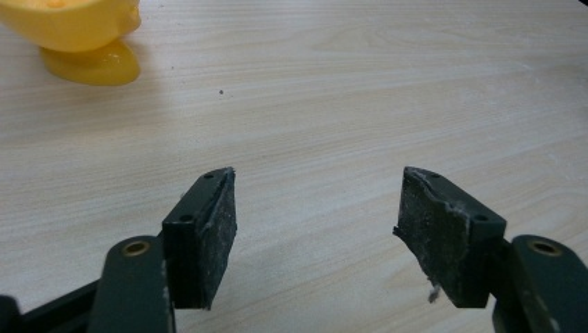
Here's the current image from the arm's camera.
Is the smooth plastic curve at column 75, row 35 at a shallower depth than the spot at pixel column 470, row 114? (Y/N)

Y.

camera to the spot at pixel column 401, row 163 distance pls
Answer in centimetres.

19.0 cm.

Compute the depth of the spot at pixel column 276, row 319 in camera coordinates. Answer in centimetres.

Around 12.4 cm.

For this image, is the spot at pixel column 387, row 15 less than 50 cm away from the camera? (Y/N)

Y.

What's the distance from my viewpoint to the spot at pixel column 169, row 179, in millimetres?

I'd estimate 149 mm.

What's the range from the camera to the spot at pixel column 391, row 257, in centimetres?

That's 15.1 cm.

